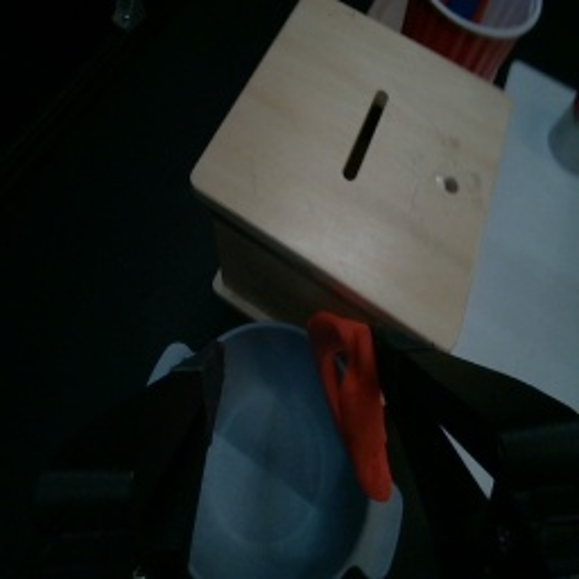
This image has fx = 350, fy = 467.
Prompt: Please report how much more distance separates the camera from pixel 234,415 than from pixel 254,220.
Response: Approx. 7.0 cm.

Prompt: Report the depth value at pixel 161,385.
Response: Approx. 10.5 cm.

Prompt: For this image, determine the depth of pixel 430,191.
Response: Approx. 21.2 cm.

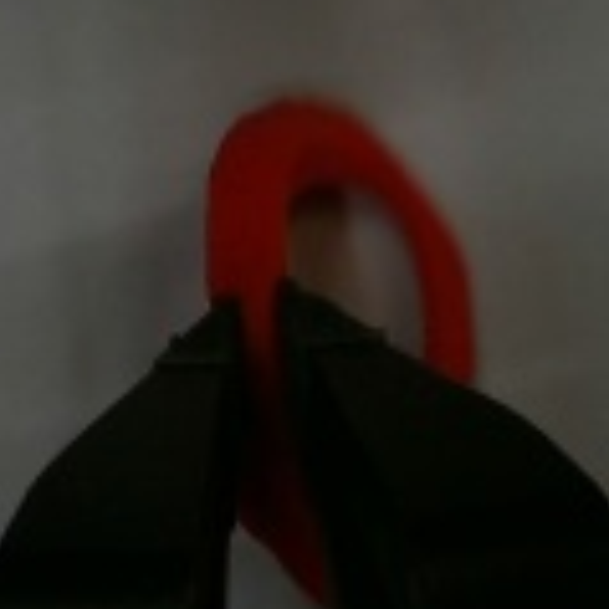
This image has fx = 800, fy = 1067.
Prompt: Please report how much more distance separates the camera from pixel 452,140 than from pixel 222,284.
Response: Approx. 5.6 cm.

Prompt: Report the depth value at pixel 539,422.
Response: Approx. 19.1 cm.

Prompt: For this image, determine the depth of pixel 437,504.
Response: Approx. 8.0 cm.

